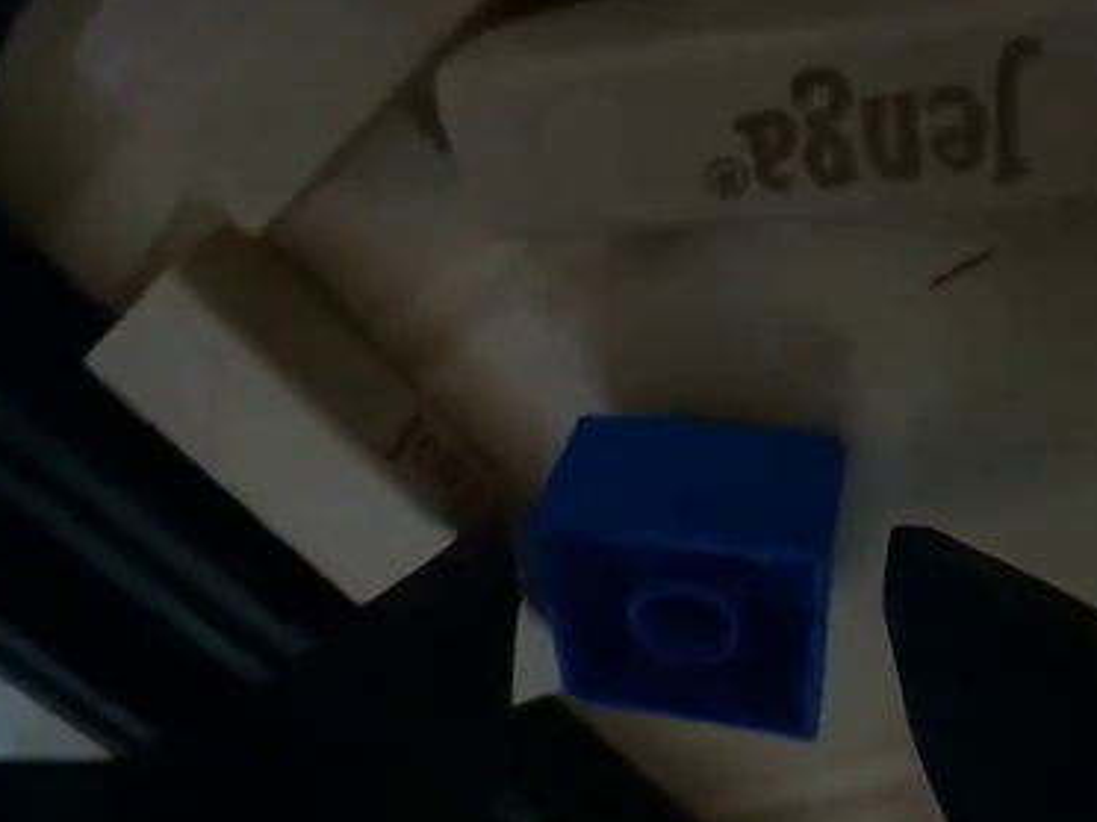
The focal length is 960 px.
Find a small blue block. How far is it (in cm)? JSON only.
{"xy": [688, 573], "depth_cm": 10.5}
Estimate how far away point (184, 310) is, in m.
0.110
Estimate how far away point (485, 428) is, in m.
0.127
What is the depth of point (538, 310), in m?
0.114
